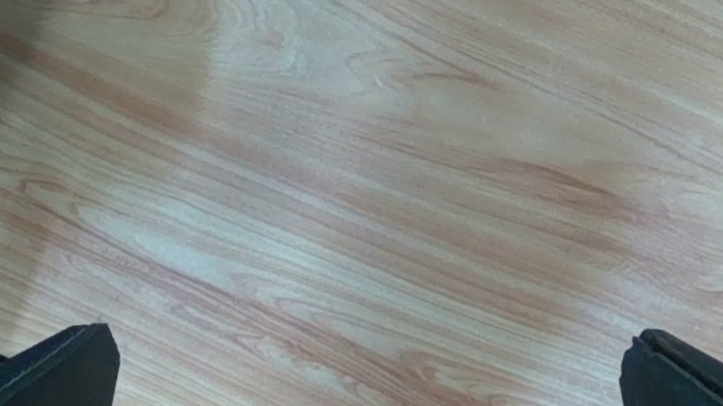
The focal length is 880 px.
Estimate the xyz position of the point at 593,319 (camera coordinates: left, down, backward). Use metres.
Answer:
(-0.089, 0.045, -0.337)

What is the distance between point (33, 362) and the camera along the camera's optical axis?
0.12 m

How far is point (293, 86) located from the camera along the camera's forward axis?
35.1 centimetres

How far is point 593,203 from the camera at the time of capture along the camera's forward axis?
334 mm

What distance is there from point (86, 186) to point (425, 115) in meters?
0.14

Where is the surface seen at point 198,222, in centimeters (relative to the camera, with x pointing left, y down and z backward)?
(6.7, 0.8, -36.3)

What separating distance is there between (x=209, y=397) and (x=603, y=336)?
16.3cm

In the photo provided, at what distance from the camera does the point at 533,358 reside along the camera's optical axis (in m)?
0.34

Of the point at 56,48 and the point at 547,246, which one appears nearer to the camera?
the point at 547,246

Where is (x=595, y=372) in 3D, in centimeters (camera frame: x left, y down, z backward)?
(-9.1, 6.6, -33.9)

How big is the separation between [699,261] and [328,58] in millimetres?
161

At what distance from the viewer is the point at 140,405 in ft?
1.23

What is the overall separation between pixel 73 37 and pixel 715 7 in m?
0.25

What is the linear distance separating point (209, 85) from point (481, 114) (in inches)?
4.30

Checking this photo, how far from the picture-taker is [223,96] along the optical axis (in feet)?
1.17

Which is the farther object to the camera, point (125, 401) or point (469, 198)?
point (125, 401)

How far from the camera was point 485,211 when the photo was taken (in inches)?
13.45

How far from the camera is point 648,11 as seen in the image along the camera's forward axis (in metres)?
0.33

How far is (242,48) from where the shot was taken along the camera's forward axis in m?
0.35

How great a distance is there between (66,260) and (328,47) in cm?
14.4

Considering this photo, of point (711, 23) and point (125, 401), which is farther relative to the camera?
point (125, 401)
